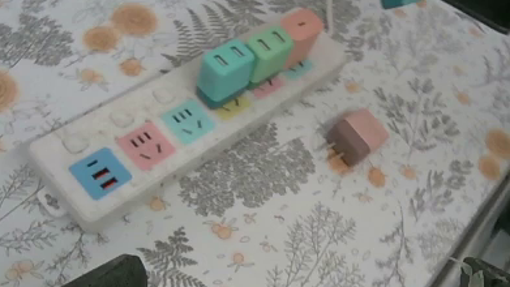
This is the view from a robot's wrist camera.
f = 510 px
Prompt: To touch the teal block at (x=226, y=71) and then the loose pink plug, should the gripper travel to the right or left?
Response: right

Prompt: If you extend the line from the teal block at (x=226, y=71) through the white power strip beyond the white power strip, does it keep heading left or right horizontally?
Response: left

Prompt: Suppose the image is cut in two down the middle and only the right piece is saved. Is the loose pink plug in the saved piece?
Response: yes

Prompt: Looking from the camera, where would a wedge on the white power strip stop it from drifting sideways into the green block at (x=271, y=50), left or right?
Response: right

